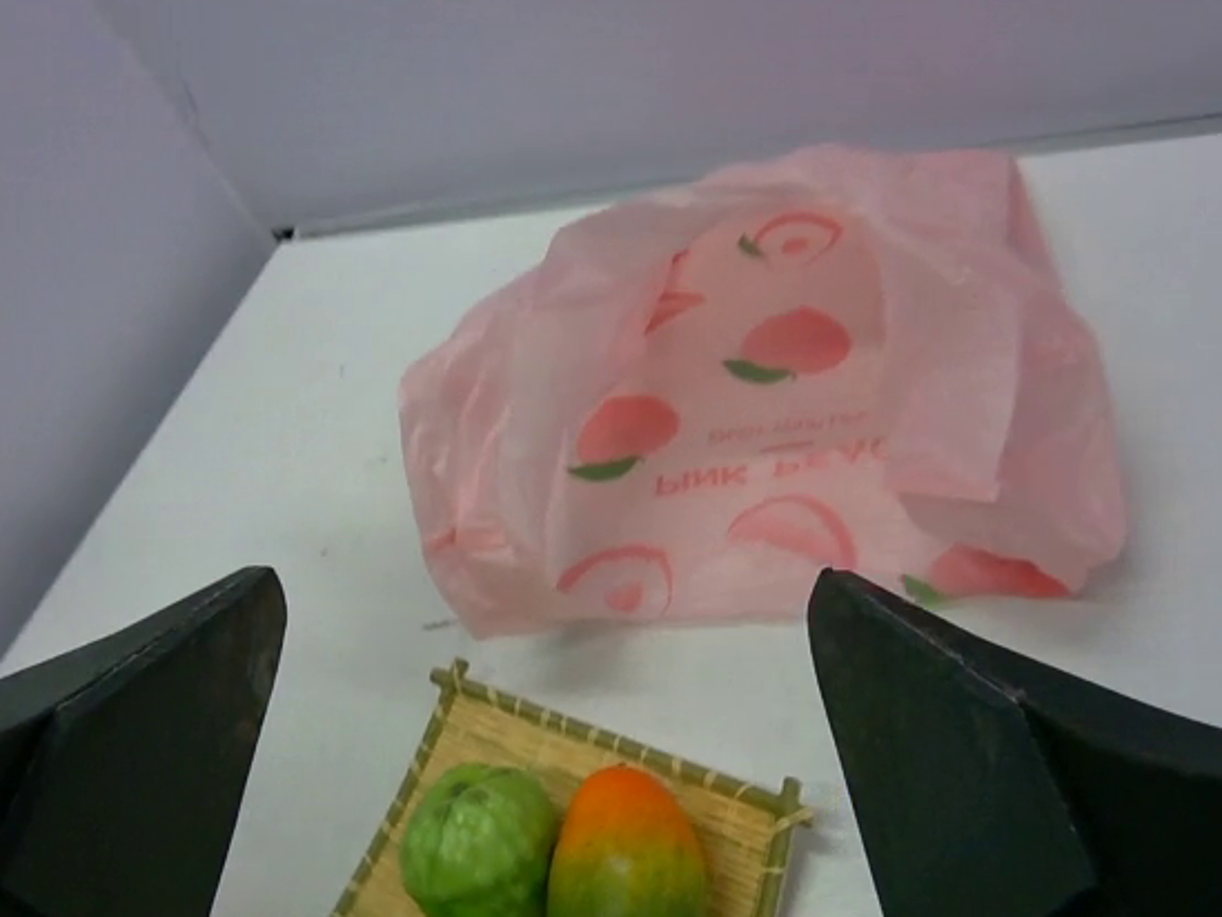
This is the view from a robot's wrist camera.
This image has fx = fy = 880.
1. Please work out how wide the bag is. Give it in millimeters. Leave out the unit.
315
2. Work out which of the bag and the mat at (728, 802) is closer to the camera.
mat
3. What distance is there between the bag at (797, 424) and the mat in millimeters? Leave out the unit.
228
